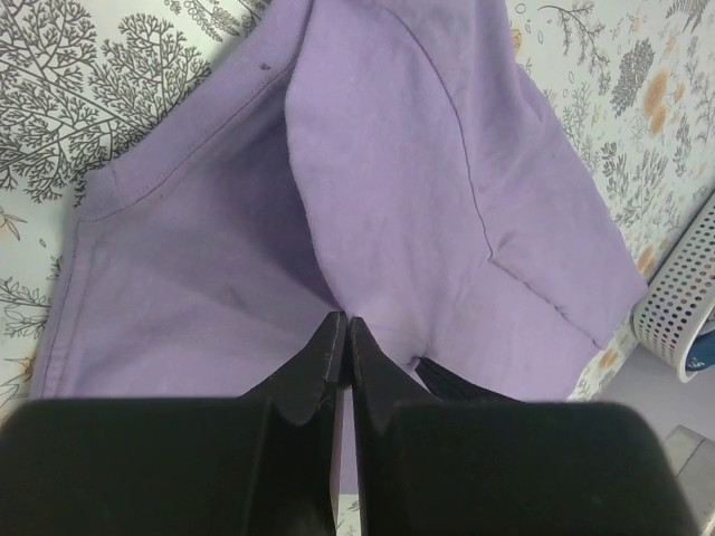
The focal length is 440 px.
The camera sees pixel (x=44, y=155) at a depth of 15.6 centimetres.
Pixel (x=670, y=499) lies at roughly 2.9 centimetres from the camera.
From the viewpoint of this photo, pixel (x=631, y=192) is 47.8 centimetres away.
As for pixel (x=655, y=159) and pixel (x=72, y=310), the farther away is pixel (x=655, y=159).
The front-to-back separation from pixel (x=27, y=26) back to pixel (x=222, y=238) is 6.9 centimetres.
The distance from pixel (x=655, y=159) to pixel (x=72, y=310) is 55.9 centimetres.
